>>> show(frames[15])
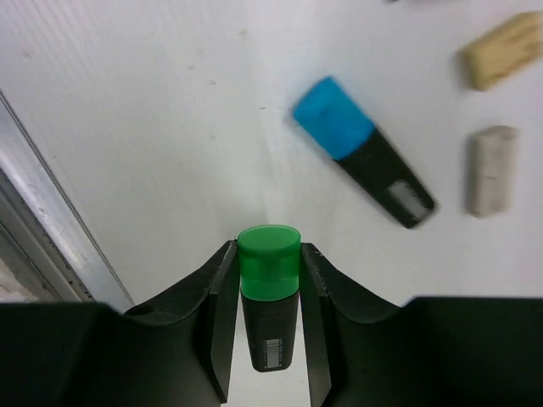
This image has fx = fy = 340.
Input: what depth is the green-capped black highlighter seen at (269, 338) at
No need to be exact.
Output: From the lens, the green-capped black highlighter seen at (269, 338) is about 15 centimeters away.
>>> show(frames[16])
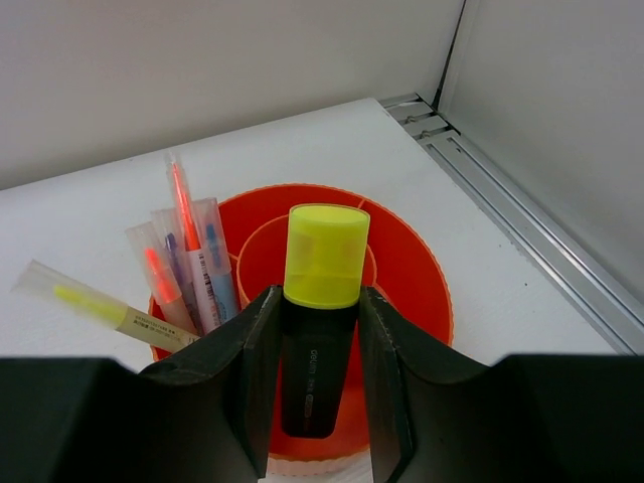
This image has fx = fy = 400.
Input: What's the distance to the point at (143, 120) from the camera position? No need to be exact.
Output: The point at (143, 120) is at a depth of 36 centimeters.
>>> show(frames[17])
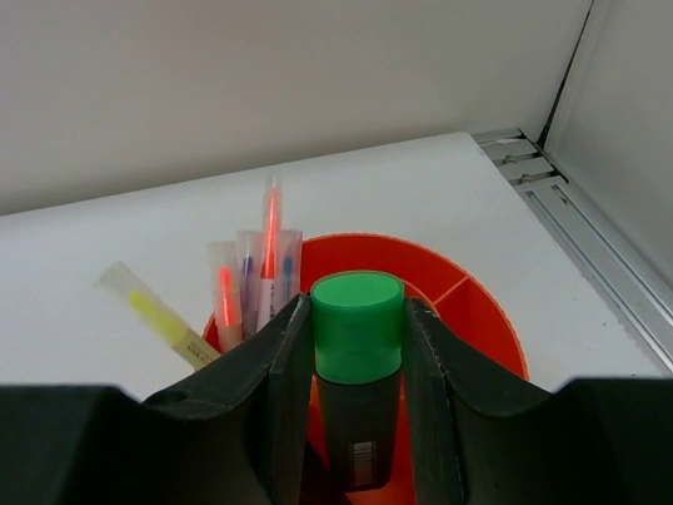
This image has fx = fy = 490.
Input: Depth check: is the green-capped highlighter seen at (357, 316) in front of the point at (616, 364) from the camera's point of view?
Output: yes
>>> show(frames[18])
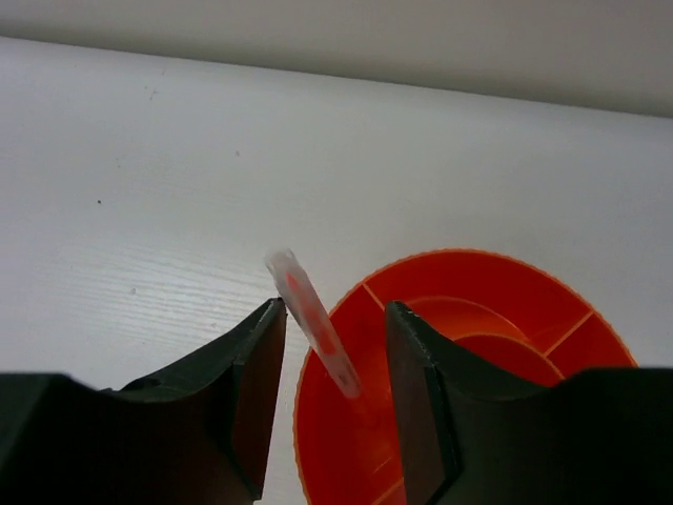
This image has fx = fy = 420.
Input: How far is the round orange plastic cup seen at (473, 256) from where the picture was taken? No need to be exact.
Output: The distance between the lens and the round orange plastic cup seen at (473, 256) is 20 centimeters.
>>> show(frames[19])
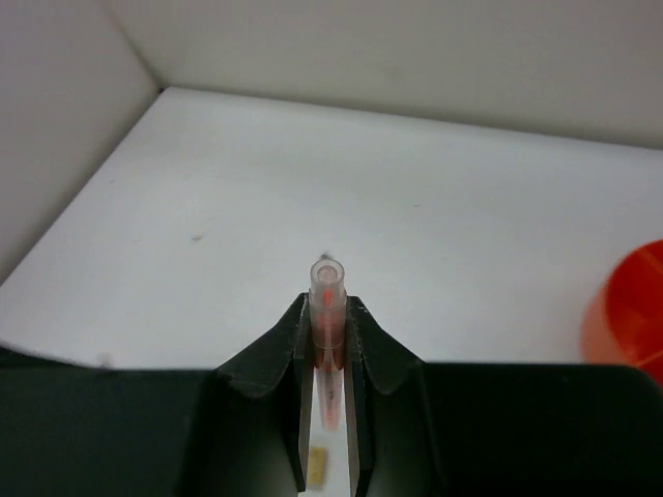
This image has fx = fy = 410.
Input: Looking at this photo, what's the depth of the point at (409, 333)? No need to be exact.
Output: The range from the camera to the point at (409, 333) is 43 centimeters.
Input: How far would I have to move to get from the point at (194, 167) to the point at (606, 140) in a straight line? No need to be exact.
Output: A string stretched from the point at (194, 167) to the point at (606, 140) would measure 59 centimeters.
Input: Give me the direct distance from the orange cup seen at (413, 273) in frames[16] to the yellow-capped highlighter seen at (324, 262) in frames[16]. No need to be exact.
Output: Taking depth into account, the orange cup seen at (413, 273) in frames[16] and the yellow-capped highlighter seen at (324, 262) in frames[16] are 12 centimeters apart.
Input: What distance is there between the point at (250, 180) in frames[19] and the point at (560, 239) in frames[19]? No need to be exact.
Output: The point at (250, 180) in frames[19] and the point at (560, 239) in frames[19] sit about 42 centimeters from each other.
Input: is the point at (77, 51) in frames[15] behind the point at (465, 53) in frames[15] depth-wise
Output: no
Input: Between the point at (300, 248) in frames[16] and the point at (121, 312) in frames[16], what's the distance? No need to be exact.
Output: distance from the point at (300, 248) in frames[16] to the point at (121, 312) in frames[16] is roughly 9 centimeters
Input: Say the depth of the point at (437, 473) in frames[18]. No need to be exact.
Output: The image puts the point at (437, 473) in frames[18] at a depth of 7 centimeters.
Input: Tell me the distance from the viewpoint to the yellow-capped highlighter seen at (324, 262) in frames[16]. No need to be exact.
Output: Seen from the camera, the yellow-capped highlighter seen at (324, 262) in frames[16] lies at a depth of 12 centimeters.
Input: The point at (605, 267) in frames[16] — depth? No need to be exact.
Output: The distance between the camera and the point at (605, 267) in frames[16] comes out to 38 centimeters.
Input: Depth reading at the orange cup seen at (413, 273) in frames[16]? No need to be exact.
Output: By my estimate, the orange cup seen at (413, 273) in frames[16] is 23 centimeters from the camera.
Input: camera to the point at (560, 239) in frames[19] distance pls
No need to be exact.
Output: The point at (560, 239) in frames[19] has a depth from the camera of 45 centimeters.
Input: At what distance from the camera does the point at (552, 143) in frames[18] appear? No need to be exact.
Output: By my estimate, the point at (552, 143) in frames[18] is 33 centimeters from the camera.
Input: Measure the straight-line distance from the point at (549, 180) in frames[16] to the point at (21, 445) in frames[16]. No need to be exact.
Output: Taking depth into account, the point at (549, 180) in frames[16] and the point at (21, 445) in frames[16] are 48 centimeters apart.
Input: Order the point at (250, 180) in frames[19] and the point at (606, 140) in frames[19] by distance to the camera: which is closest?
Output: Measured from the camera, the closer of the point at (250, 180) in frames[19] and the point at (606, 140) in frames[19] is the point at (606, 140) in frames[19].
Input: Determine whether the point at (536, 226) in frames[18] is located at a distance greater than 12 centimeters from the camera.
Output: yes
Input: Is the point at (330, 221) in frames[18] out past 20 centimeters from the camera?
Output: yes
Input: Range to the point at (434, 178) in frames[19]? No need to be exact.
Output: The point at (434, 178) in frames[19] lies at roughly 53 centimeters from the camera.
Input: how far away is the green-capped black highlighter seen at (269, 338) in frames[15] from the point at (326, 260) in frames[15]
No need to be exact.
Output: The actual distance between the point at (326, 260) in frames[15] and the green-capped black highlighter seen at (269, 338) in frames[15] is close to 6 centimeters.
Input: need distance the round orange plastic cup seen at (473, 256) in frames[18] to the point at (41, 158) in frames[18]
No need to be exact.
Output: Measured point to point, the round orange plastic cup seen at (473, 256) in frames[18] and the point at (41, 158) in frames[18] are 35 centimeters apart.
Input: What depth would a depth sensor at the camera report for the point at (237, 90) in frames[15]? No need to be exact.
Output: Measured from the camera, the point at (237, 90) in frames[15] is 15 centimeters away.
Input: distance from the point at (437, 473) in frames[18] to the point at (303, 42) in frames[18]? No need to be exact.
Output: The point at (437, 473) in frames[18] and the point at (303, 42) in frames[18] are 35 centimeters apart.
